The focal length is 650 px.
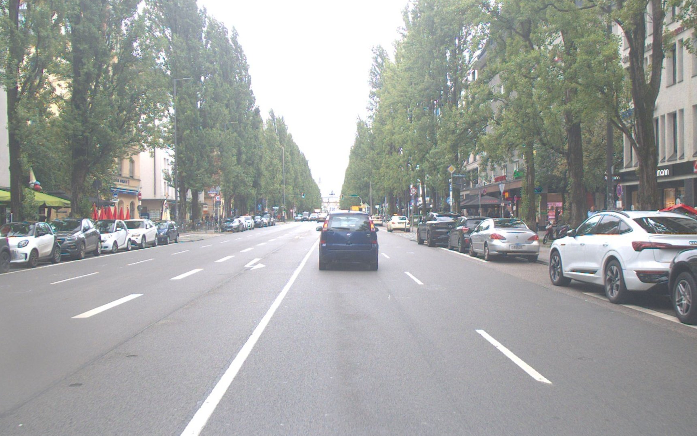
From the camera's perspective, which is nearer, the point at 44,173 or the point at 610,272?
the point at 610,272

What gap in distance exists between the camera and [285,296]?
40.1 feet

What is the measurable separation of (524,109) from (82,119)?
25.6 meters

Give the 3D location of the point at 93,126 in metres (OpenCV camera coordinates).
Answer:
(-15.33, -5.22, 39.10)

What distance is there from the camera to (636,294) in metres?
11.4

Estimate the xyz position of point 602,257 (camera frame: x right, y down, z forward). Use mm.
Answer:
(4809, 708, 12337)

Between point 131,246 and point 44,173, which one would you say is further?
point 44,173

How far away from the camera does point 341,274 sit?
663 inches

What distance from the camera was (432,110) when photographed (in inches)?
2711

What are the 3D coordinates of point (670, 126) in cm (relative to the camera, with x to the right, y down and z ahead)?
(1724, -466, 3476)

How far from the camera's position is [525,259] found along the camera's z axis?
23360mm

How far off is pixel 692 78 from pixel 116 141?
31917mm

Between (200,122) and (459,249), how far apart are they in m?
44.6

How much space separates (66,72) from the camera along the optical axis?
3835 centimetres

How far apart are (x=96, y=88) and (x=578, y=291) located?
34.8 meters

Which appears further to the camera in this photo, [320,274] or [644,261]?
[320,274]

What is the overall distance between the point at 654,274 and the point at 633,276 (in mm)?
372

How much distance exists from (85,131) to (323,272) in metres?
27.2

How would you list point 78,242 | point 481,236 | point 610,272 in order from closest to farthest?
point 610,272, point 481,236, point 78,242

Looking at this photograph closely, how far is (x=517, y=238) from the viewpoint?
21.5 meters

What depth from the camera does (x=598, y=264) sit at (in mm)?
12446

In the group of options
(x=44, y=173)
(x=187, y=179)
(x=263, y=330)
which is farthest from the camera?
(x=187, y=179)

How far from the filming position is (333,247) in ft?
57.2
